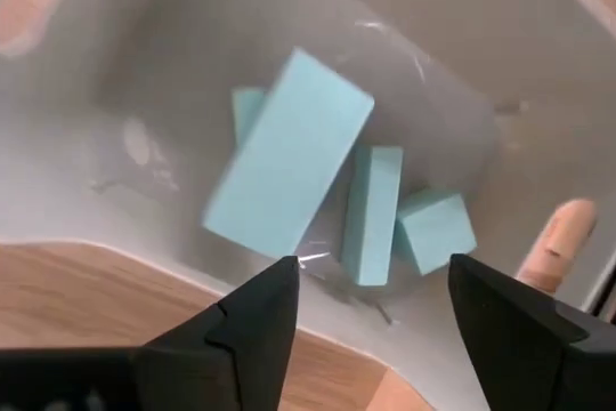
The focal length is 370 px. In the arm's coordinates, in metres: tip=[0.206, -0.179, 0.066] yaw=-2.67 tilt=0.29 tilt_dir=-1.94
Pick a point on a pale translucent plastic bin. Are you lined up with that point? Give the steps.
Pale translucent plastic bin: at (531, 106)
Spot straight below the gripper: (330, 216)
Gap right in the picture ≈ 0.101 m
Gap up in the picture ≈ 0.055 m
Picture right, in the arm's axes = (cos(yaw), sin(yaw)) = (cos(-2.67), sin(-2.67)) = (-0.891, -0.454)
Picture up, in the arm's axes = (-sin(yaw), cos(yaw)) = (0.454, -0.891)
Move = gap right × picture right + gap up × picture up = 0.101 × (-0.891, -0.454) + 0.055 × (0.454, -0.891) = (-0.065, -0.095) m
Target = tip + move = (0.206, -0.179) + (-0.065, -0.095) = (0.141, -0.274) m
Length of the move = √((-0.065)² + (-0.095)²) = 0.115 m
Lined up (within 0.02 m)? 0.115 ≥ 0.02, so no
